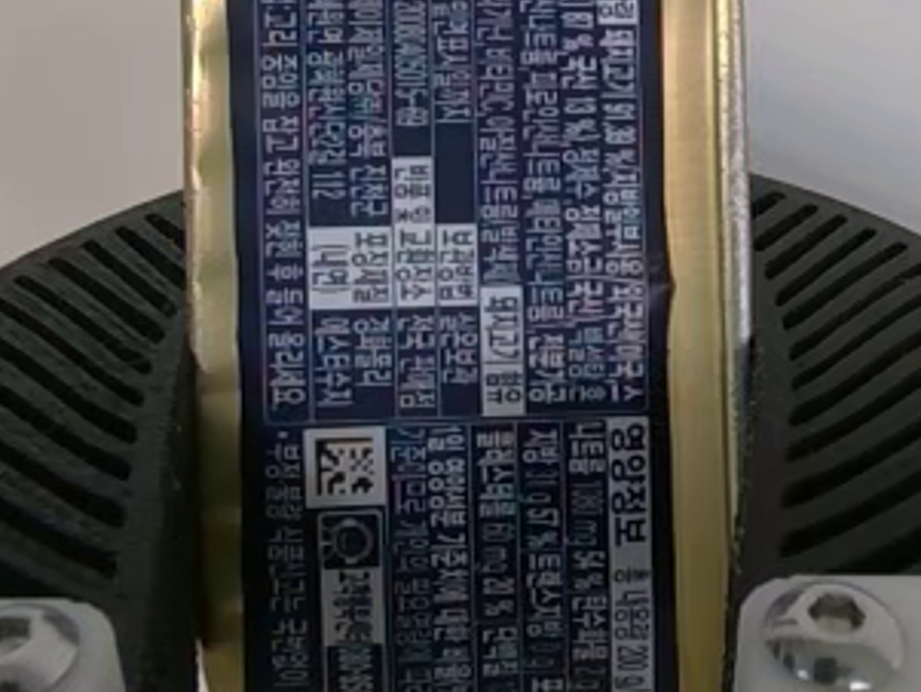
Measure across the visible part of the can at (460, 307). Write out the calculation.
Real size ≈ 4.3 cm
Edges: (190, 316), (747, 298)
Size in pixels = √((747 − 190)² + (316 − 298)²) = 557 px
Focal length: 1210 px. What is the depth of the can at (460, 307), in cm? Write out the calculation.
Depth = focal length × real size ÷ size in pixels = 1210 × 4.3 ÷ 557 = 9.3 cm
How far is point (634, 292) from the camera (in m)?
0.094
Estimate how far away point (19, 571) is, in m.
0.073
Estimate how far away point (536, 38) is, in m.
0.094
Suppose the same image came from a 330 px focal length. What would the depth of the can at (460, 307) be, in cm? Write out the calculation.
Depth = focal length × real size ÷ size in pixels = 330 × 4.3 ÷ 557 = 2.5 cm
